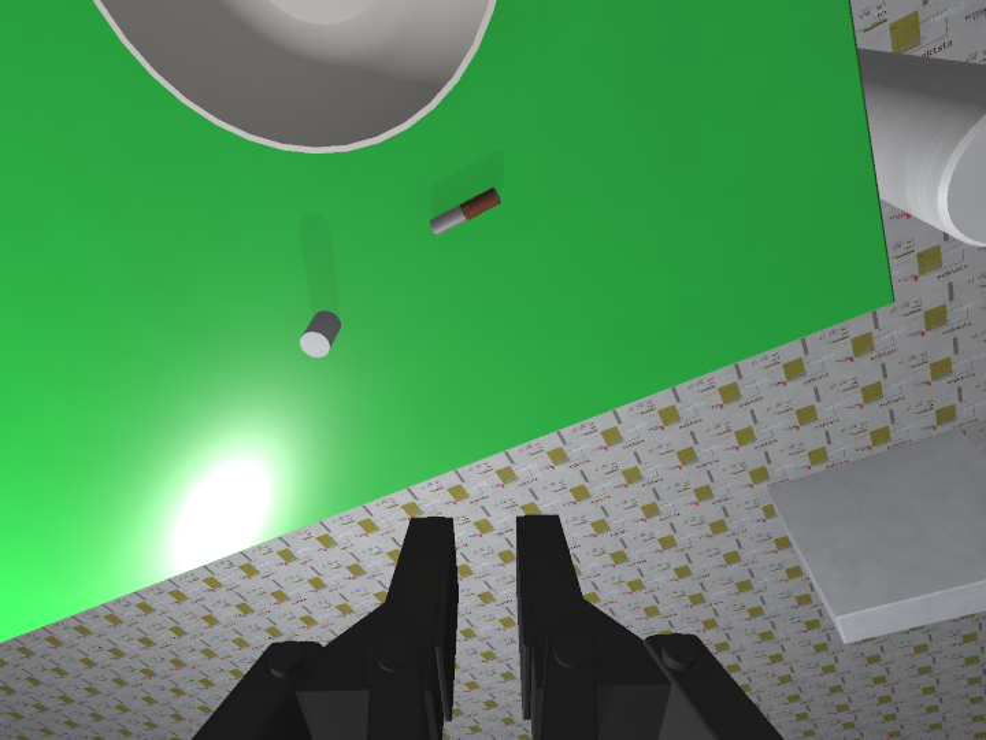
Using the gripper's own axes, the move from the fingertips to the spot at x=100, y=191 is 23.6 cm to the left, 0.4 cm up and 27.6 cm forward.
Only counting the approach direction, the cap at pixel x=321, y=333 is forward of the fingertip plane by 24.7 cm.
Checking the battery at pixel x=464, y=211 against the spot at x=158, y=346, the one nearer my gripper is the battery at pixel x=464, y=211.
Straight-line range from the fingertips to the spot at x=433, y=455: 35.1 cm.
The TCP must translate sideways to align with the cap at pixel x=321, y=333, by 10.8 cm to the left.
